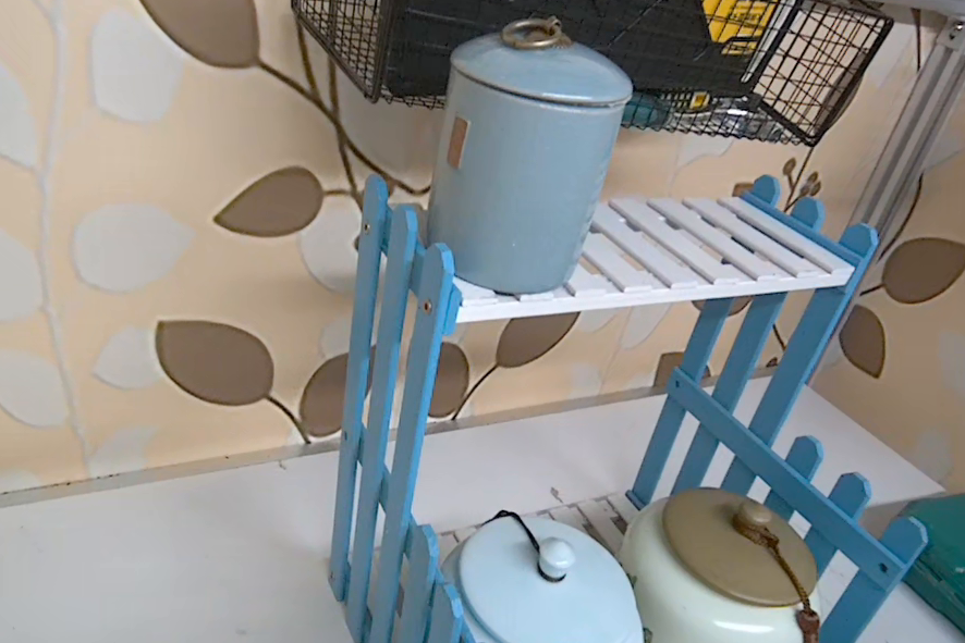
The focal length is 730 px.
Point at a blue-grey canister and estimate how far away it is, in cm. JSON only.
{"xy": [534, 108], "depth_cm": 29.1}
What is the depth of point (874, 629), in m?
0.598
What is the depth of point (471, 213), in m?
0.324
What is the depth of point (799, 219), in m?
0.476
